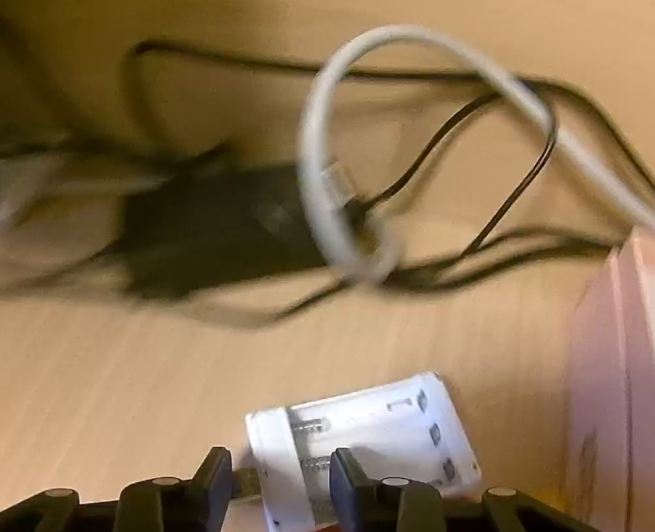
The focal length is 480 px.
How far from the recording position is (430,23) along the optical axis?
193mm

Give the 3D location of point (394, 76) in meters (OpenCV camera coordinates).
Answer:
(0.032, -0.087, 0.211)

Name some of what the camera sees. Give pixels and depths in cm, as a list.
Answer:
- pink box (613, 387): 15.2 cm

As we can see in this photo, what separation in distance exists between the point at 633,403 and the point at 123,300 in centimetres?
22.1

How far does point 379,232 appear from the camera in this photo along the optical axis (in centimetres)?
24.0

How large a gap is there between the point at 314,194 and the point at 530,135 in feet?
0.405

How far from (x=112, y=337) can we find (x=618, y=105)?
0.260 meters

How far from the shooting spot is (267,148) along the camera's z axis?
0.258 metres

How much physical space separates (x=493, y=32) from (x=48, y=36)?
0.229 metres

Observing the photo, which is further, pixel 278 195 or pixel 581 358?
pixel 278 195

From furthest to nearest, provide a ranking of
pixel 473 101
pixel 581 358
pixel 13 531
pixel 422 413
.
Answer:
1. pixel 473 101
2. pixel 581 358
3. pixel 422 413
4. pixel 13 531

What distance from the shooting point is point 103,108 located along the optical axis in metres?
0.255

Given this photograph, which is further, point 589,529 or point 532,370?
point 532,370

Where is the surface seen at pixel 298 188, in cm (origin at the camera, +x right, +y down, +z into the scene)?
(-1.3, -3.7, 23.1)

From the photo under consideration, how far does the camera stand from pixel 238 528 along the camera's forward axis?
0.154 metres

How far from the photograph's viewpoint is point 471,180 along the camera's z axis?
24.6cm

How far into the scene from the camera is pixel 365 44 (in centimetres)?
16.5

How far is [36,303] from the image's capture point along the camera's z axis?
0.220 metres
